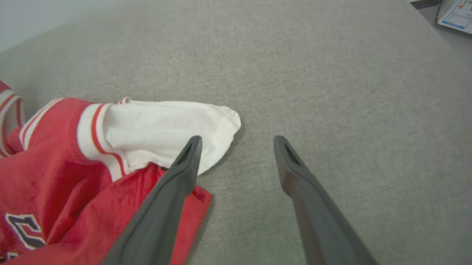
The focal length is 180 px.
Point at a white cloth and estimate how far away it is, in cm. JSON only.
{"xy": [149, 128], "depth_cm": 14.1}
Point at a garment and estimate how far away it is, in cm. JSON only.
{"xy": [74, 190], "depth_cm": 13.2}
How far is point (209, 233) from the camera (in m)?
0.147
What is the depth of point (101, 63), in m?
0.228
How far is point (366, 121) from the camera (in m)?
0.157
